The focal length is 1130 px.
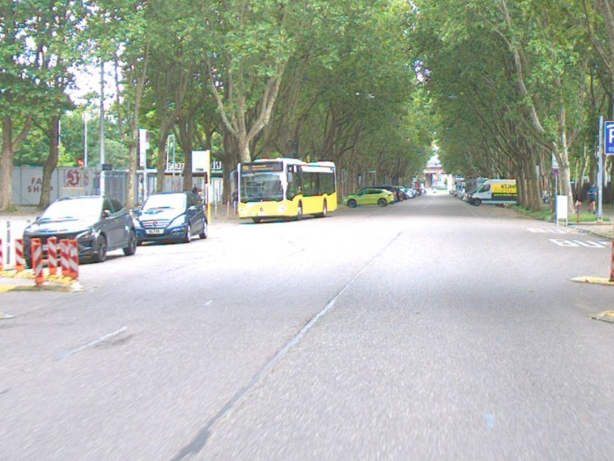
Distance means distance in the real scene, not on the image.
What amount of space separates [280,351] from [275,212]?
151ft

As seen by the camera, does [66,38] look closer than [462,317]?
No

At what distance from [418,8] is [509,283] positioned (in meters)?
56.3

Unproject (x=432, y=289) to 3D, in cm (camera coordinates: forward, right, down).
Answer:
(1732, 192, 86)

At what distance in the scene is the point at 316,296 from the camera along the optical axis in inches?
639

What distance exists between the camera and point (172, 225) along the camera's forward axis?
119ft

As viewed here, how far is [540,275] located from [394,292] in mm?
4385

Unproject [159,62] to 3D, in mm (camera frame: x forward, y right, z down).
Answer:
(73886, -9358, -10229)

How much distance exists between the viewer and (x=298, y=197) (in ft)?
192

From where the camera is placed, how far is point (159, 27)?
205 ft

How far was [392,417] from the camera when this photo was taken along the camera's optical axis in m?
7.77

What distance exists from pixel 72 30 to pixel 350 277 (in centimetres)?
4659

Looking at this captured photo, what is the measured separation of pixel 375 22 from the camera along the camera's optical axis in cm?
7290

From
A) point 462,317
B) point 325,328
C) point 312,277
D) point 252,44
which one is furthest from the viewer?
point 252,44

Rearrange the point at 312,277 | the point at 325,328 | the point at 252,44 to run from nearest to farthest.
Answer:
the point at 325,328, the point at 312,277, the point at 252,44

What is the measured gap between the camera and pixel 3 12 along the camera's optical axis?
215 ft

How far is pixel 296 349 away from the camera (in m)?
11.2

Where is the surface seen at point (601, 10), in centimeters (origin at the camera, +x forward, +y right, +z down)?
(4307, 1146, -820)

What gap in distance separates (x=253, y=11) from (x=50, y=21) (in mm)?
11073

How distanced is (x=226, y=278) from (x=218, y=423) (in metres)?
12.5

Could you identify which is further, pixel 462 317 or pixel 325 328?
pixel 462 317

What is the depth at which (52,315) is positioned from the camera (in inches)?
588
